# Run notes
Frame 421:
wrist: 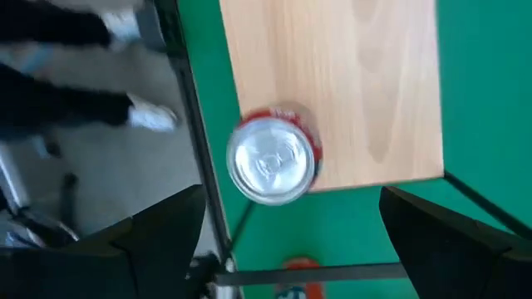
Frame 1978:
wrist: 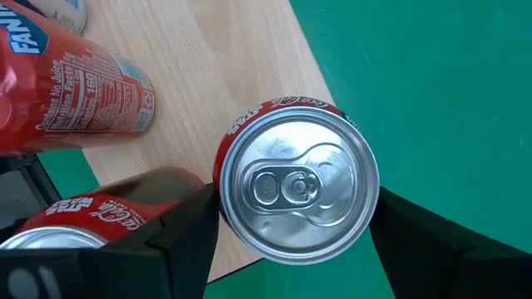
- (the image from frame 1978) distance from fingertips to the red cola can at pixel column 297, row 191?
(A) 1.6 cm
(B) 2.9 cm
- A
